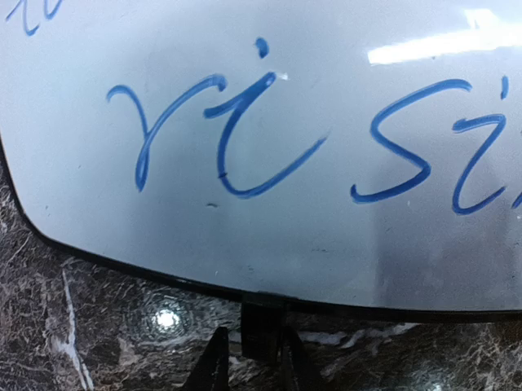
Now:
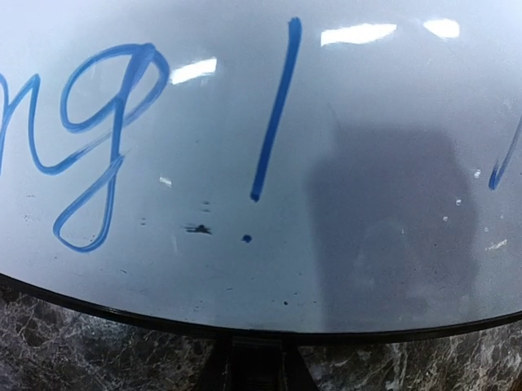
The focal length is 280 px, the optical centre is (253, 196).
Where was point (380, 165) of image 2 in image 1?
out of view
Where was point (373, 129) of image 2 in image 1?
out of view
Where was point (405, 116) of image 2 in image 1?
out of view
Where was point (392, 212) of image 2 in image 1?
out of view
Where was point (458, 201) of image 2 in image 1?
out of view
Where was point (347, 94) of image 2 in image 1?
out of view
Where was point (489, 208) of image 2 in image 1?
out of view
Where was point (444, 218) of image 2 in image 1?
out of view
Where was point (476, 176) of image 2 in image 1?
out of view
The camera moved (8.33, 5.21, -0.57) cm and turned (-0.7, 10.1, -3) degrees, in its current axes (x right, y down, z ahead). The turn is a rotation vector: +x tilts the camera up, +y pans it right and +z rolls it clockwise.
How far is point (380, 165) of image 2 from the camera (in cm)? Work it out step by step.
Match in image 1: out of view, so can't triangulate
Estimated depth ~ 9.5 cm
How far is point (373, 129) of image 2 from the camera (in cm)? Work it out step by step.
Match in image 1: out of view, so can't triangulate
Estimated depth ~ 9.4 cm
